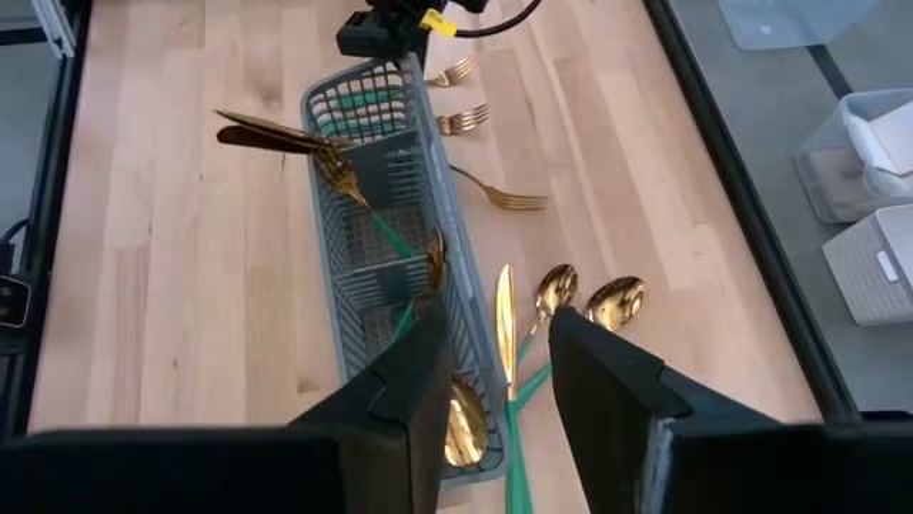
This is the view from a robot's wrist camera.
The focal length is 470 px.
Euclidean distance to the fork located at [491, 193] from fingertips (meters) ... 0.399
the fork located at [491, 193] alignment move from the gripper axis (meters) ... 0.031 right and 0.057 down
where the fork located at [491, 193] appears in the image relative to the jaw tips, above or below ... above
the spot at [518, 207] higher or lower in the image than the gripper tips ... higher
